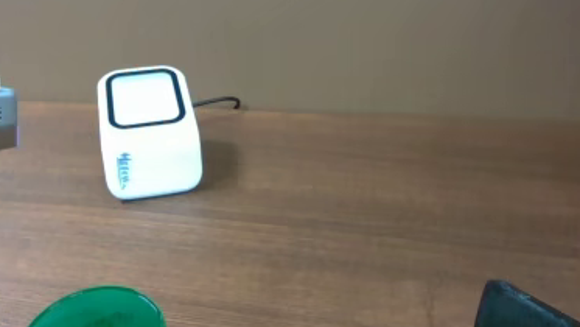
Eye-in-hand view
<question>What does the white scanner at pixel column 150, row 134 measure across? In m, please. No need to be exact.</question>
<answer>It's about 0.09 m across.</answer>
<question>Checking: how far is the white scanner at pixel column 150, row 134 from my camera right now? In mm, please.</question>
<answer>About 466 mm from the camera.</answer>
